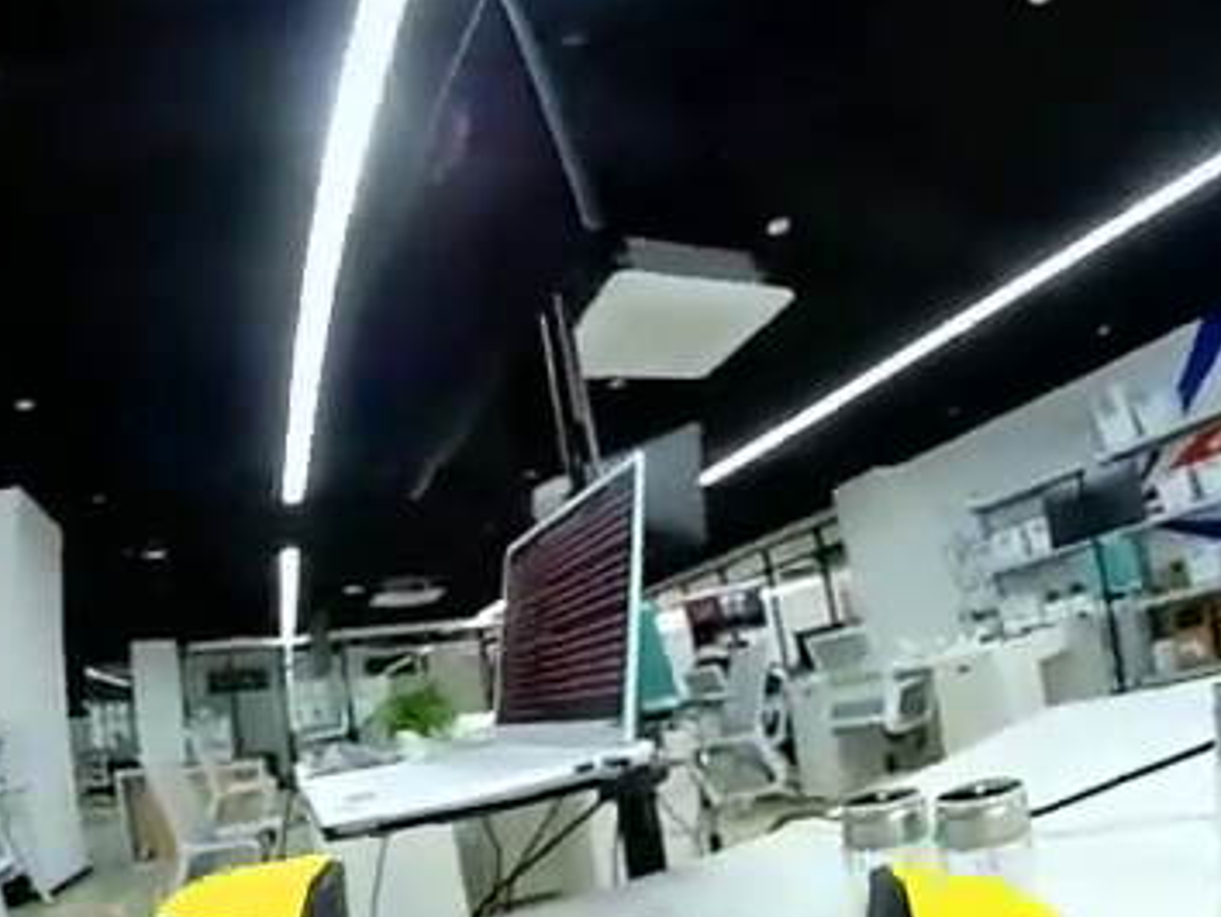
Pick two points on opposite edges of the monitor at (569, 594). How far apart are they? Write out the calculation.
Actual size ≈ 22.9 cm
Edge pixels: (565, 727), (573, 499)
Apparent size = sqrt((573 - 565)^2 + (727 - 499)^2) = 228 px
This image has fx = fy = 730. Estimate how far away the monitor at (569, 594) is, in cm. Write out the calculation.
Depth = focal length * actual size / apparent size = 730 * 22.9 / 228 = 73.3 cm
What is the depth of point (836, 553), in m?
5.637
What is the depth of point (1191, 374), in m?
3.714
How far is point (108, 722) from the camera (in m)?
4.527
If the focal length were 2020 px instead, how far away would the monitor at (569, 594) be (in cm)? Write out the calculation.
Depth = focal length * actual size / apparent size = 2020 * 22.9 / 228 = 202.9 cm
